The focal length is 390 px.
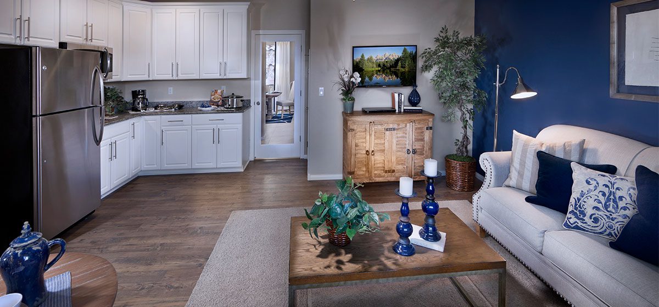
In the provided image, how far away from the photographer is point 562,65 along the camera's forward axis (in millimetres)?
3471

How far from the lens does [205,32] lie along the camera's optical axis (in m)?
5.62

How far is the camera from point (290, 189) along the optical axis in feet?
16.0

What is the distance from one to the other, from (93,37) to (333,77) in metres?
2.83

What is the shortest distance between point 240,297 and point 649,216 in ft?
7.31

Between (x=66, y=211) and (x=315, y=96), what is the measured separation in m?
3.00

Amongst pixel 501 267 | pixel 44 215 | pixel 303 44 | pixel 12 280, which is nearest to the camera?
pixel 12 280

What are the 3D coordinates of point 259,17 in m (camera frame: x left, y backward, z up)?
(1.12, -6.27, 2.17)

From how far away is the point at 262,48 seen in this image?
6336mm

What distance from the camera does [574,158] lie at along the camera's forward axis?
8.92 feet

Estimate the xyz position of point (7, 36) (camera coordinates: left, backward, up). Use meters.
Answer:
(2.58, -3.15, 0.94)

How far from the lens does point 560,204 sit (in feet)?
8.46

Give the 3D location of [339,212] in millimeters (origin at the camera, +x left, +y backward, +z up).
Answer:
(-50, -2043, -307)

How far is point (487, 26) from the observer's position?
191 inches

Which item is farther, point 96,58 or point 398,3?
point 398,3

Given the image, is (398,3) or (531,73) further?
(398,3)

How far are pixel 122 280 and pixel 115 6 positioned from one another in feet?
12.6

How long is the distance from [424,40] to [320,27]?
4.53 feet

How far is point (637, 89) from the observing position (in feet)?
8.86

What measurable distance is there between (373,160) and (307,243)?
2.74m

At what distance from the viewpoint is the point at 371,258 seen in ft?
6.59

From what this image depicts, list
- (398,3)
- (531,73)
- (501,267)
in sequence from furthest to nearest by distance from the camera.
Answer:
(398,3) → (531,73) → (501,267)

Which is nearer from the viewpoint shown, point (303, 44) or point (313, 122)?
point (313, 122)
